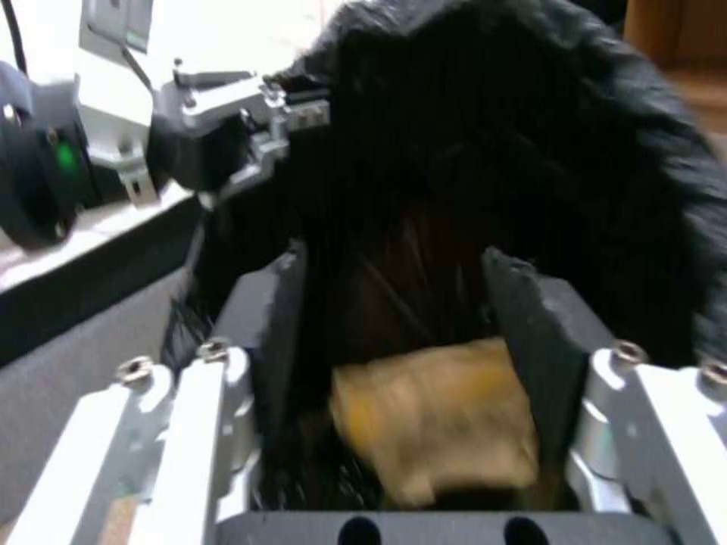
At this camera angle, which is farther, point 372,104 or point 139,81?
point 372,104

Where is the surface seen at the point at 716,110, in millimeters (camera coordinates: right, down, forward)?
(929, -325, 963)

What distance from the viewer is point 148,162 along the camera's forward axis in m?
0.204

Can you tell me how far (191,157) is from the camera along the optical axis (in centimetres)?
19.9

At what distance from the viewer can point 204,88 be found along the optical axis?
20.7 centimetres

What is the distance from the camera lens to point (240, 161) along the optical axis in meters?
0.218

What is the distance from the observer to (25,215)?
0.183m

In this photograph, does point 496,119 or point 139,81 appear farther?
point 496,119

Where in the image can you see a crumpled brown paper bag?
(435, 417)

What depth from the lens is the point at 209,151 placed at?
0.202 meters

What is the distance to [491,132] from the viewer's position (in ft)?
0.780

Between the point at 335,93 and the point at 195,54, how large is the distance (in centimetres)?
45.1

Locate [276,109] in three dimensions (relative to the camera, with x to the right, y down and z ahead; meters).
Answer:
(-0.051, -0.072, 0.213)

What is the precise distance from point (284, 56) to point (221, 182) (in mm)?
488

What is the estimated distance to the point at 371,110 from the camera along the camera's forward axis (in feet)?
0.812

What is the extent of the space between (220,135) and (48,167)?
84 millimetres

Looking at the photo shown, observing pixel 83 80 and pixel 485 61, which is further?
pixel 485 61

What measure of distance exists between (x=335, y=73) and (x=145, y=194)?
0.413 feet

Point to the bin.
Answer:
[531,152]
